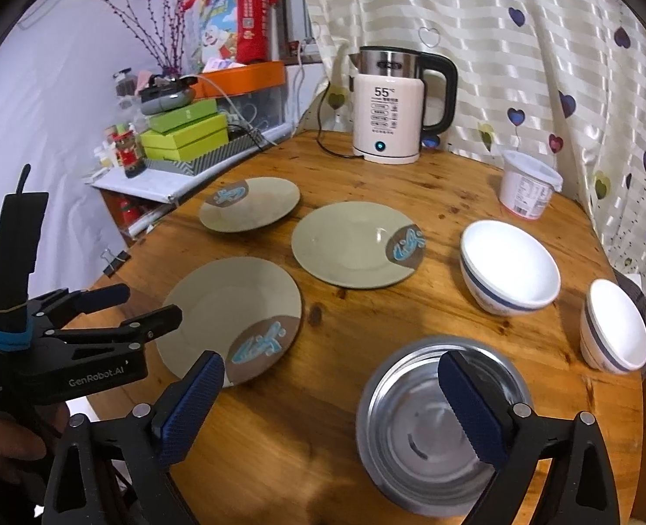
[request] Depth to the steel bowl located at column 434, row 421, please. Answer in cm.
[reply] 16.1
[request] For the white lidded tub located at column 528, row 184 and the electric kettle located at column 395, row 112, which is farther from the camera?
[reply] electric kettle
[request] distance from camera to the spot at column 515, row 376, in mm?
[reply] 145
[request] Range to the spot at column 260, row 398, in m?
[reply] 0.190
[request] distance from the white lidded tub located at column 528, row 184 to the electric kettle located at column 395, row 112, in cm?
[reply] 26.2
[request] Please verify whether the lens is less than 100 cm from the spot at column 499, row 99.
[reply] Yes.
